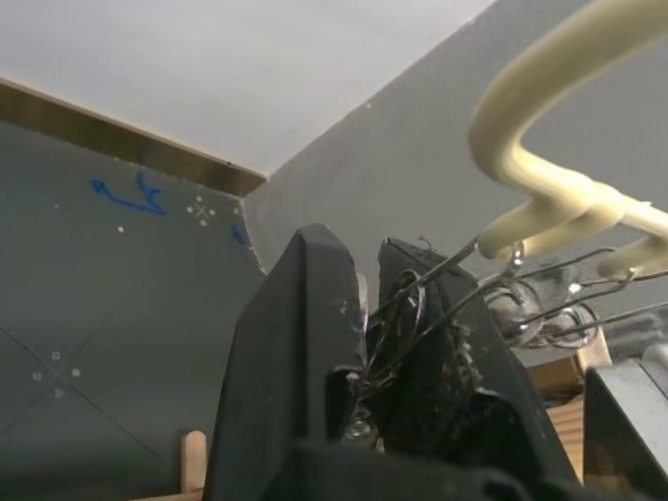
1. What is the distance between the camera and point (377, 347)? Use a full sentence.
Relative to the camera, point (377, 347) sits at a depth of 85 millimetres.
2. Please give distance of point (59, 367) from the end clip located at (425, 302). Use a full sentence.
The Euclidean distance from point (59, 367) to the end clip located at (425, 302) measures 836 millimetres.
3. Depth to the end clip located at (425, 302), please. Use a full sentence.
In camera coordinates, the end clip located at (425, 302) has a depth of 80 millimetres.
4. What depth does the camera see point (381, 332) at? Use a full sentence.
Relative to the camera, point (381, 332) sits at a depth of 86 millimetres.
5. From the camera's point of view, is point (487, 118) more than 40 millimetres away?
yes
